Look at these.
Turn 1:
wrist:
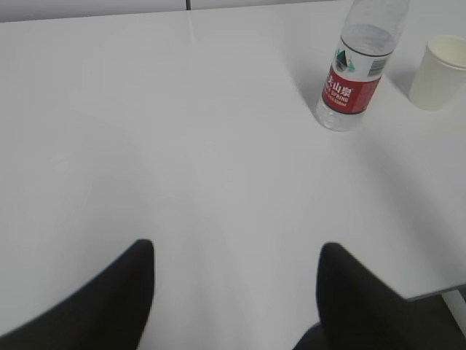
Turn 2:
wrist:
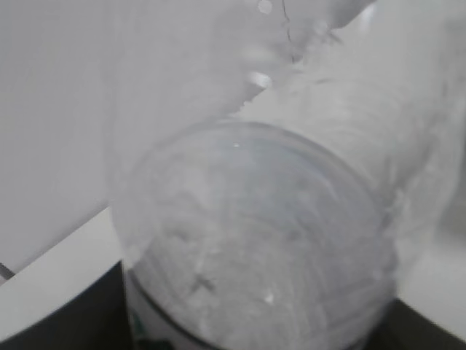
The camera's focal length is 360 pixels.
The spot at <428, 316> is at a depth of 8.8 inches.
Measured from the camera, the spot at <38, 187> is 12.4 inches away.
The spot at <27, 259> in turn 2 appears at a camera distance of 13.3 inches.
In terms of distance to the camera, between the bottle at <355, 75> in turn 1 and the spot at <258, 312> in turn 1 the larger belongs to the bottle at <355, 75> in turn 1.
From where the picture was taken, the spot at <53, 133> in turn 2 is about 12.0 inches away.
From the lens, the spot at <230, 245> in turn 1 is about 14.2 inches away.
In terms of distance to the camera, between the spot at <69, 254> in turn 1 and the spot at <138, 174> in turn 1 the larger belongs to the spot at <138, 174> in turn 1.
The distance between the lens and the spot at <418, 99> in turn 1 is 20.0 inches.
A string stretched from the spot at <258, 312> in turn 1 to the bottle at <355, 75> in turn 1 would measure 10.7 inches.
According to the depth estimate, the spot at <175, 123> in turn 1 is 18.5 inches from the camera.
